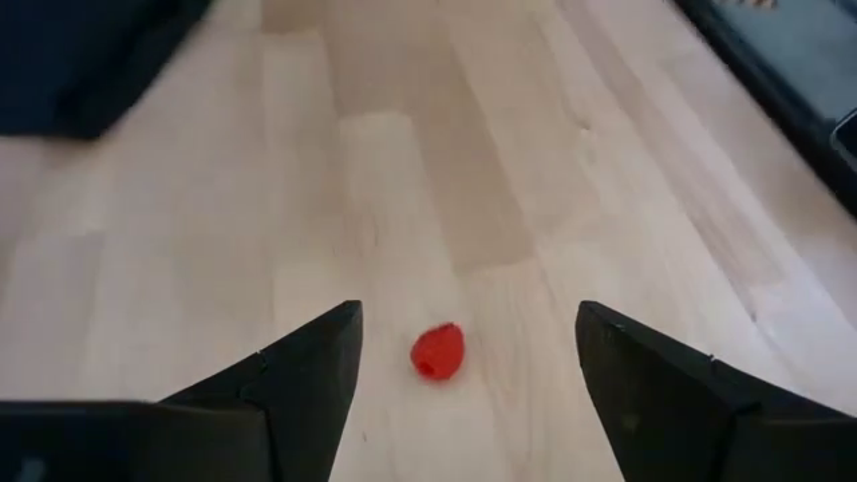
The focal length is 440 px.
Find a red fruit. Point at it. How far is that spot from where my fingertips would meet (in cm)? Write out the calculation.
Where the fingertips would meet: pixel (472, 321), depth ≈ 11.0 cm
Red fruit: pixel (438, 347), depth ≈ 19.2 cm
Forward = object depth - fingertip depth = 19.2 - 11.0 = 8.2 cm
Right of the fingertips ≈ -0.7 cm
Down from the fingertips ≈ 2.6 cm
Distance = sqrt(forward^2 + right^2 + down^2) = sqrt(8.2^2 + (-0.7)^2 + 2.6^2) = 8.6 cm
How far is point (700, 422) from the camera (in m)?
0.06
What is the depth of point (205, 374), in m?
0.20
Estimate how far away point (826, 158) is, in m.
0.26
